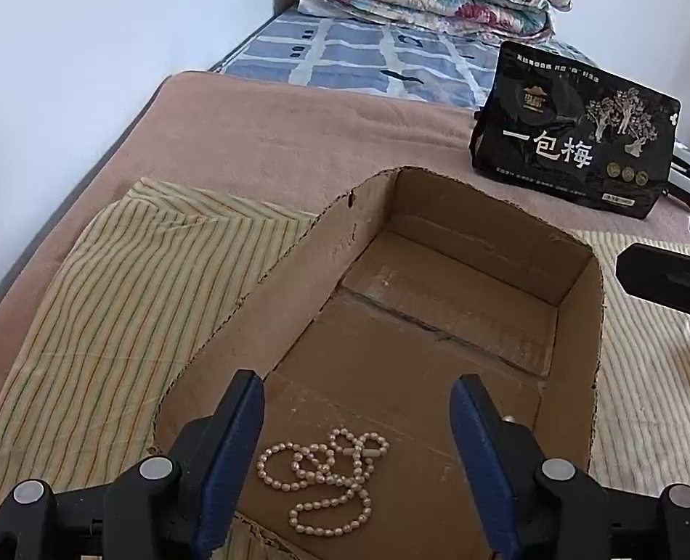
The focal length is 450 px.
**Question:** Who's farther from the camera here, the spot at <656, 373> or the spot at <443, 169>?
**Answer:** spot at <443, 169>

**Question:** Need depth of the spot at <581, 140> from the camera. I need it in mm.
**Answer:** 425

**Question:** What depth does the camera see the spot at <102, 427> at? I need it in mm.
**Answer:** 214

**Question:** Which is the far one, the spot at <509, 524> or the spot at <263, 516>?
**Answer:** spot at <263, 516>

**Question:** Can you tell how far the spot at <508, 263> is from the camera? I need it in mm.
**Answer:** 324

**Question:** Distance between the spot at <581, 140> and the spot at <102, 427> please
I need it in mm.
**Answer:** 504

